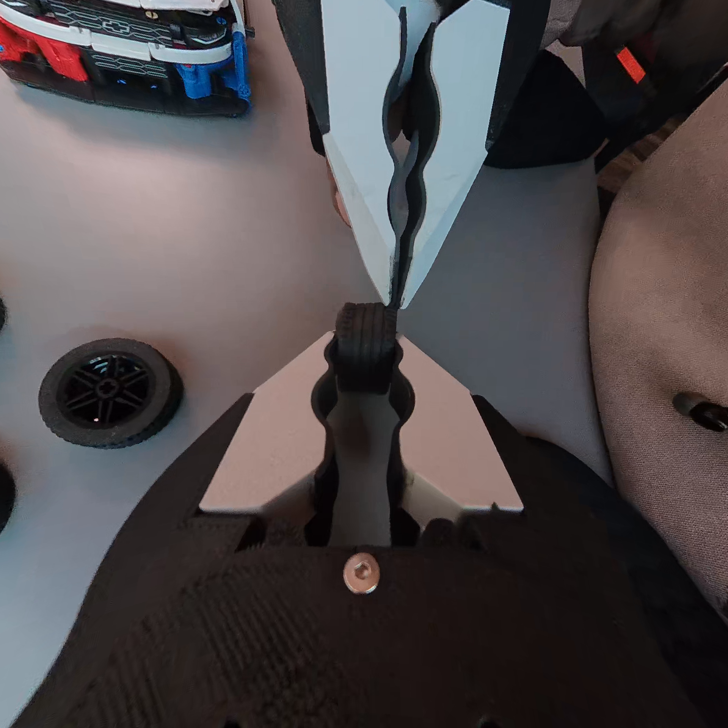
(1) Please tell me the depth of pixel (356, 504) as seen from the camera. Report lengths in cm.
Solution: 14.1 centimeters
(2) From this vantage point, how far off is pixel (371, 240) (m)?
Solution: 0.116 meters
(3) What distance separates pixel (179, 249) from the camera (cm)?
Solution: 15.6 centimeters
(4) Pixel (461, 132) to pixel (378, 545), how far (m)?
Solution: 0.170 meters
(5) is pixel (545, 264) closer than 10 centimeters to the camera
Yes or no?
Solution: No
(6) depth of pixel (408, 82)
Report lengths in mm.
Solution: 131 millimeters
